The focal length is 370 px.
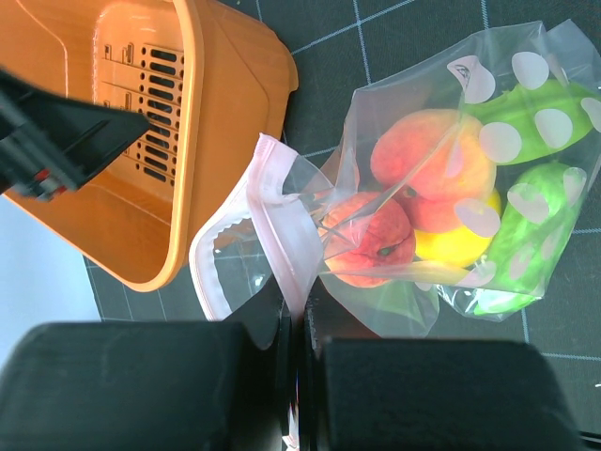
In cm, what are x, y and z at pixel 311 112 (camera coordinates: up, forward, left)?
(12.0, 39.2, -1.0)

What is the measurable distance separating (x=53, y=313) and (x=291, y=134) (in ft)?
2.06

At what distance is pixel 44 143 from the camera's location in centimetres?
24.1

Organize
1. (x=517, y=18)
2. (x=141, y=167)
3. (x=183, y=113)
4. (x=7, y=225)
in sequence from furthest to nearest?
(x=7, y=225) → (x=141, y=167) → (x=517, y=18) → (x=183, y=113)

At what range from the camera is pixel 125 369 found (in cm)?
3.1

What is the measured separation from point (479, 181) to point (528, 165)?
3.7cm

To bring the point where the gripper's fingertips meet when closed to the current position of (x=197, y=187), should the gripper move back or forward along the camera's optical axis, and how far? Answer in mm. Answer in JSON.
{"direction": "forward", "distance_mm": 144}

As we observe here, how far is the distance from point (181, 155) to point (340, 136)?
0.17m

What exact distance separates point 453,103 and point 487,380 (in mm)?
319

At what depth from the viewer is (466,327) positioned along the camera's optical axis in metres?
0.35

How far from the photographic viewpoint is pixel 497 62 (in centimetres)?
28.8

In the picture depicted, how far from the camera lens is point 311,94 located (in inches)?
15.26

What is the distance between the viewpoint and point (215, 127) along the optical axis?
11.34 inches

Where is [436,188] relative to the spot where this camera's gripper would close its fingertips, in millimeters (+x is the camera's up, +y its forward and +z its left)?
(45, 120, -101)

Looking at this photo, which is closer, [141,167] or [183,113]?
[183,113]

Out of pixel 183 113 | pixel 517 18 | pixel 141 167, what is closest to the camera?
pixel 183 113

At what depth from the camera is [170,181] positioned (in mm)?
510

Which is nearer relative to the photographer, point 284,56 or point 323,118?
point 284,56

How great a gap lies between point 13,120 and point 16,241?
56.7 centimetres

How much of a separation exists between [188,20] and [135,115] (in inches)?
3.62

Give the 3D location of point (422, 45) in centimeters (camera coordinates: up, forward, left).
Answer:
(15.8, 32.0, -10.6)

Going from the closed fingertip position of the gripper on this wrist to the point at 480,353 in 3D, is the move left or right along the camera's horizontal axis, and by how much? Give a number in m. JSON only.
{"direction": "right", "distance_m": 0.019}

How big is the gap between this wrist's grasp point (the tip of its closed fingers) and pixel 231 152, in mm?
197

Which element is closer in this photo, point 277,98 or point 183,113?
point 183,113

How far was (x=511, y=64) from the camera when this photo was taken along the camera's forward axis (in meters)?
0.28

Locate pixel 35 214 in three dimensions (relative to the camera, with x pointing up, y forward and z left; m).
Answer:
(0.012, 0.421, 0.309)

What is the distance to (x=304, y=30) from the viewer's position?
37.7cm
